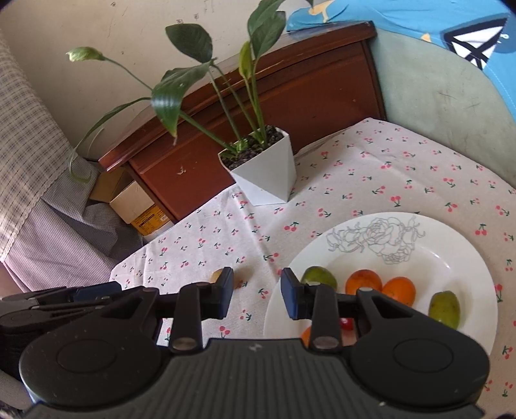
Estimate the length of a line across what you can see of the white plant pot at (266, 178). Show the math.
Actual span ≈ 8.1 cm
Edges: (238, 184), (294, 160)
Apparent span = √((294 - 238)² + (184 - 160)²) = 61 px
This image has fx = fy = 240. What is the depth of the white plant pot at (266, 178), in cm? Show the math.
Depth = focal length × actual span / apparent span = 240 × 8.1 / 61 = 31.9 cm
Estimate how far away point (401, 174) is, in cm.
25.4
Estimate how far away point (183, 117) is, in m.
0.283
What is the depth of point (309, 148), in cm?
38.4
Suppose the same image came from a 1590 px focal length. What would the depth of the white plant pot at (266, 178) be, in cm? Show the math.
Depth = focal length × actual span / apparent span = 1590 × 8.1 / 61 = 211.1 cm
